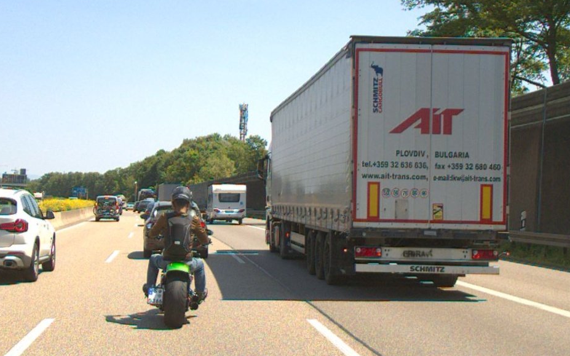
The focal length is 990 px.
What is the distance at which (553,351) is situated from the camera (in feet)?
34.7

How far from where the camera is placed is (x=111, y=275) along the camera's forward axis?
20089mm

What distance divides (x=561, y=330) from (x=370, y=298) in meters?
4.06

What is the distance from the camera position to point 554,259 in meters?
26.8

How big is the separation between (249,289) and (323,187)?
3.05 meters

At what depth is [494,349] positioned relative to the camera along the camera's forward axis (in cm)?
1059

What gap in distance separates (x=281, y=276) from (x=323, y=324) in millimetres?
7668

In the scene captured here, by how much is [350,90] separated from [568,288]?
5.40 meters

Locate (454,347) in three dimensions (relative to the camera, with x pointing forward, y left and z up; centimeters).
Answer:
(1074, -180, -172)

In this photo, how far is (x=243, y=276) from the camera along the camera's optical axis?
1989 centimetres

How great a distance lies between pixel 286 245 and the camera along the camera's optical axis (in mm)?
27108

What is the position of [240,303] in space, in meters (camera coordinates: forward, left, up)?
(14.82, 0.66, -1.79)

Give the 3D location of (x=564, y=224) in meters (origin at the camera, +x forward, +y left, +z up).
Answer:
(30.05, -8.19, -1.32)

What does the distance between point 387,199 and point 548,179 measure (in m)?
17.1

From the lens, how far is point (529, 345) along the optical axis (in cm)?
1091

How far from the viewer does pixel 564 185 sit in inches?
1190

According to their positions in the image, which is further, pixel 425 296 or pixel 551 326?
pixel 425 296

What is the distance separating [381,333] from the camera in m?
11.7

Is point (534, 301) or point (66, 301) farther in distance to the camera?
point (534, 301)

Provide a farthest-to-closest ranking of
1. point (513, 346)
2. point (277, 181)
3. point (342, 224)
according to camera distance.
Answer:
point (277, 181) > point (342, 224) > point (513, 346)

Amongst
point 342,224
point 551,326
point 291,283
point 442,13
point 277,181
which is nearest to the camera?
point 551,326

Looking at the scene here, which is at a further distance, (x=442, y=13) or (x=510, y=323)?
(x=442, y=13)

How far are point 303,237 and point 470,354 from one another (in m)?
13.1
